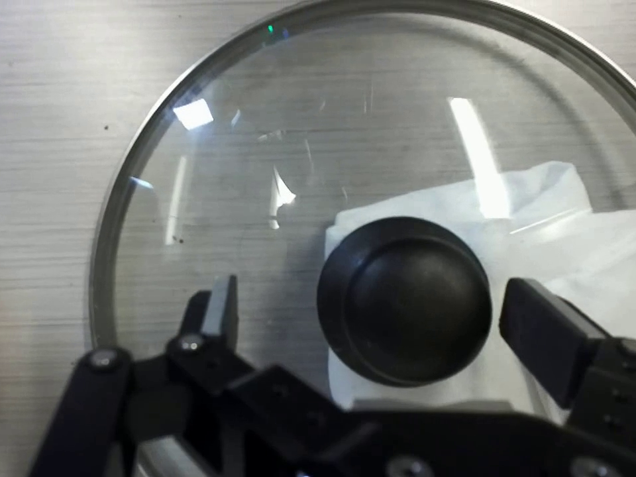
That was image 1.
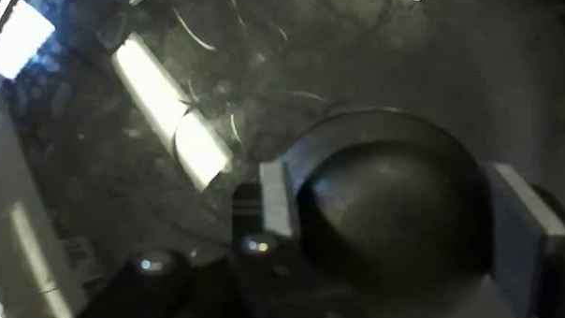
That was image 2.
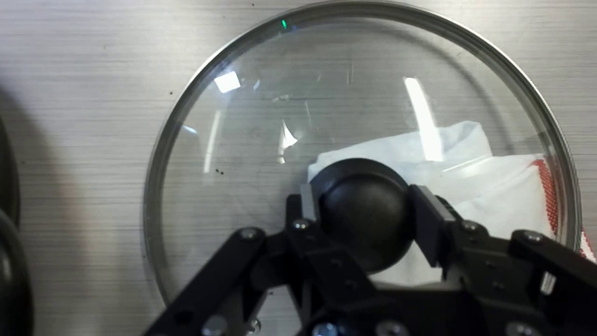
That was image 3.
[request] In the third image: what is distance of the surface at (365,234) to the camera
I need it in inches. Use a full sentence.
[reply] Along the camera's viewing axis, the surface at (365,234) is 6.1 in out.
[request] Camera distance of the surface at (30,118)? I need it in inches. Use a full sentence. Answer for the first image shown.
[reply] Judging by eye, the surface at (30,118) is 8.1 in from the camera.
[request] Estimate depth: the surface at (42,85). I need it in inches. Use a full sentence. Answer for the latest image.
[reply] The camera is separated from the surface at (42,85) by 8.6 in.
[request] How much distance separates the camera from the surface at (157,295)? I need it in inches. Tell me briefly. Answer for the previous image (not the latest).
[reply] The depth at the surface at (157,295) is 4.4 in.
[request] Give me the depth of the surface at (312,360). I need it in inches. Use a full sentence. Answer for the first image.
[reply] The z-distance from the camera to the surface at (312,360) is 8.6 in.
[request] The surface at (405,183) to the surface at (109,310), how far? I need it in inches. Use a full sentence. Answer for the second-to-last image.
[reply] The straight-line distance between the surface at (405,183) and the surface at (109,310) is 3.1 in.
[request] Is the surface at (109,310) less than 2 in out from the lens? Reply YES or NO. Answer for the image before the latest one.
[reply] NO
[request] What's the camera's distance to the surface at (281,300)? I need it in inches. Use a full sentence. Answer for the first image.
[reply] The surface at (281,300) appears at a camera distance of 8.5 in.
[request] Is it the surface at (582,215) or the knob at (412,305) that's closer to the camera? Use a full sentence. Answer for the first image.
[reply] Between the surface at (582,215) and the knob at (412,305), the one closer to the camera is the knob at (412,305).
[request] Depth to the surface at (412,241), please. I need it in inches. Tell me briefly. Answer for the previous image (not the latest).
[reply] The surface at (412,241) is at a depth of 6.2 in.
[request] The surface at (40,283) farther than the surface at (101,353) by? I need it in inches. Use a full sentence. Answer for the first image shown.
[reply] The surface at (40,283) sits deeper in the scene than the surface at (101,353), by 4.0 in.
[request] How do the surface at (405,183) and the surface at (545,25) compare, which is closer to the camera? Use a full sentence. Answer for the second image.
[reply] From the camera's viewpoint, the closer of the surface at (405,183) and the surface at (545,25) is the surface at (405,183).
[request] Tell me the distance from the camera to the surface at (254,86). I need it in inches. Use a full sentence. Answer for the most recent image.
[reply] Along the camera's viewing axis, the surface at (254,86) is 8.6 in out.
